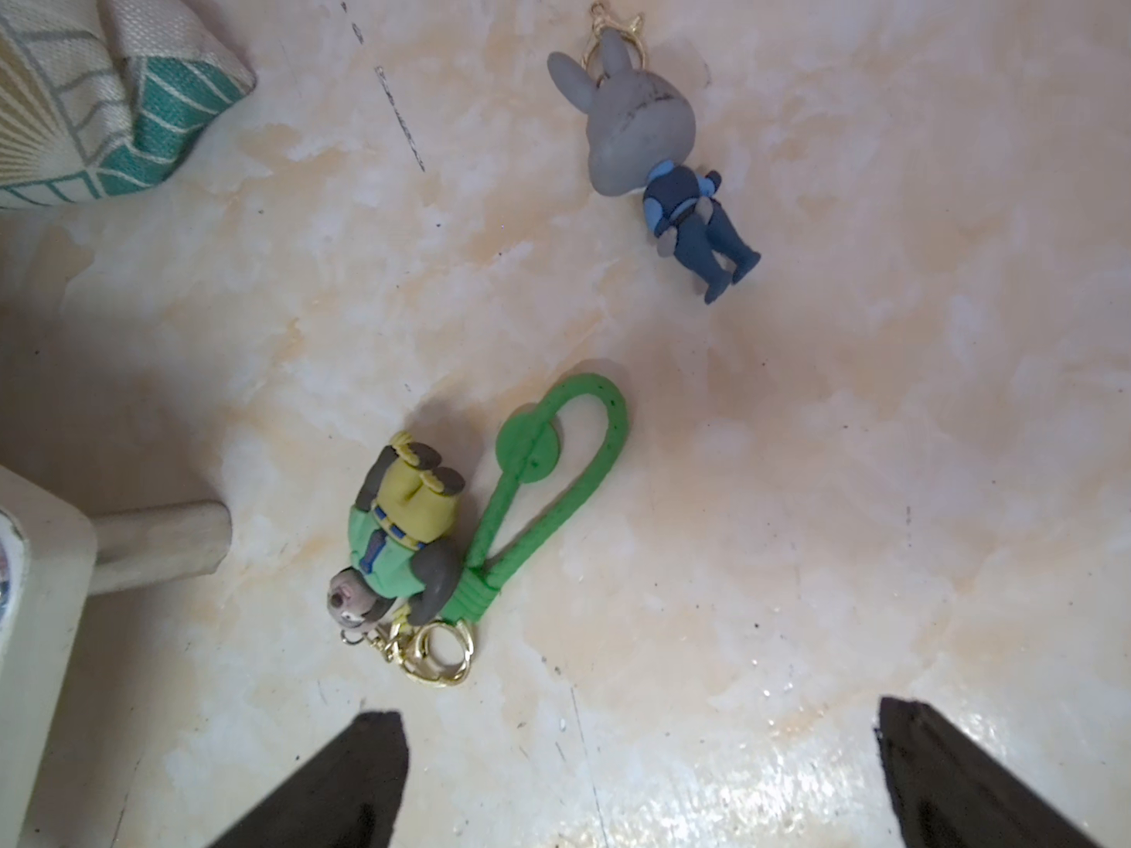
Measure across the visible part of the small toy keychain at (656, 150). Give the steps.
True size ≈ 3.3 cm
Opposite edges: (591, 181), (695, 133)
Apparent size = √((695 − 591)² + (181 − 133)²) = 115 px
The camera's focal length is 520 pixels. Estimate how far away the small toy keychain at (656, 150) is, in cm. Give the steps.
Depth = focal length × true size ÷ apparent size = 520 × 3.3 ÷ 115 = 14.9 cm
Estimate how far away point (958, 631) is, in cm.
15.2
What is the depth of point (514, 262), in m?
0.181
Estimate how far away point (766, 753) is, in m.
0.163
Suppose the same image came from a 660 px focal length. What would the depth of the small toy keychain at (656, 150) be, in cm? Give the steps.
Depth = focal length × true size ÷ apparent size = 660 × 3.3 ÷ 115 = 18.9 cm
